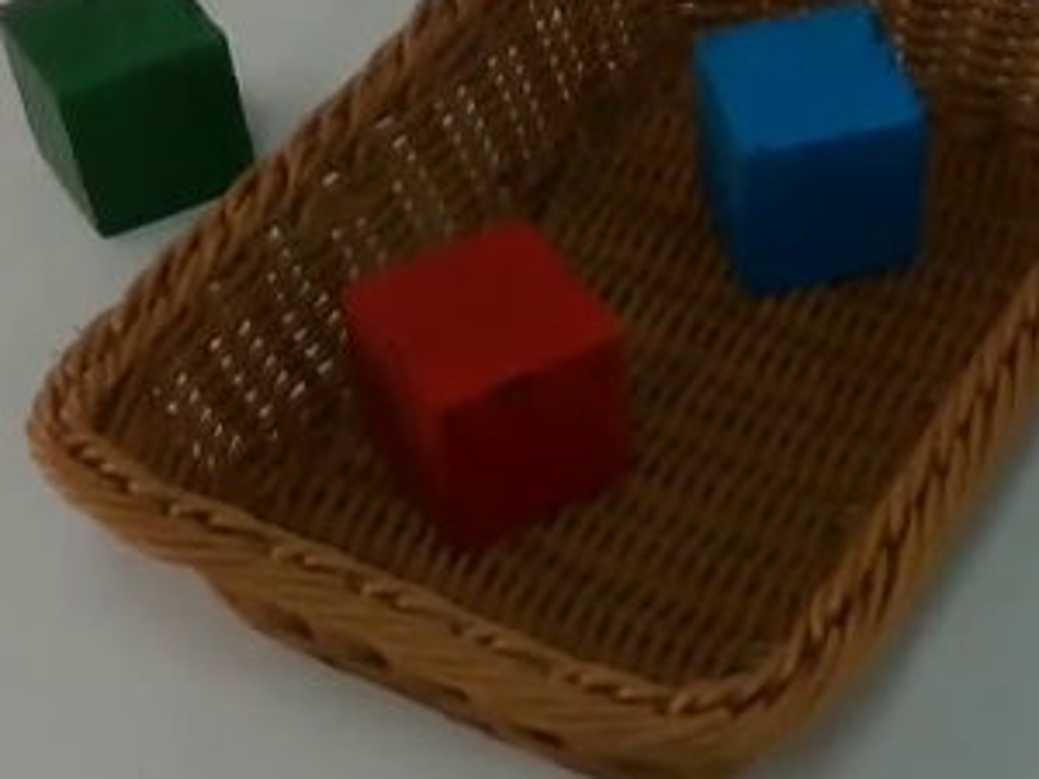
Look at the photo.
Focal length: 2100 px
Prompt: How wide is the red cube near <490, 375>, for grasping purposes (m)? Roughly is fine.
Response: ~0.06 meters

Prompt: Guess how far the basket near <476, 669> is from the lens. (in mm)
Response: ~422 millimeters

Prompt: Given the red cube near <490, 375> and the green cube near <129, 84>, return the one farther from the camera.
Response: the green cube

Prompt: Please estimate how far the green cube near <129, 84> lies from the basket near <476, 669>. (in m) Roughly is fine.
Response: ~0.24 meters

